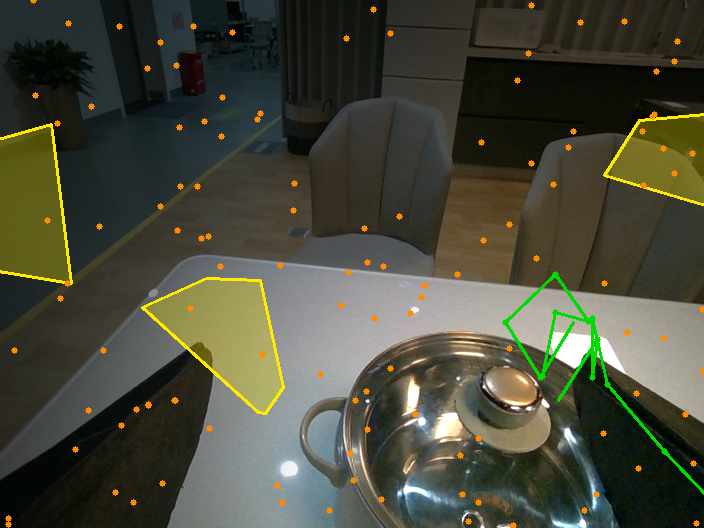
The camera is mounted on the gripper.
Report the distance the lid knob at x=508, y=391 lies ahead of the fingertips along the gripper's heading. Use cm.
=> 14.9 cm
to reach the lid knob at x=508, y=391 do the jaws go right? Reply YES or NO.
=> YES
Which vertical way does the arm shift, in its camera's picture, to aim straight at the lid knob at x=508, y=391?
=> down
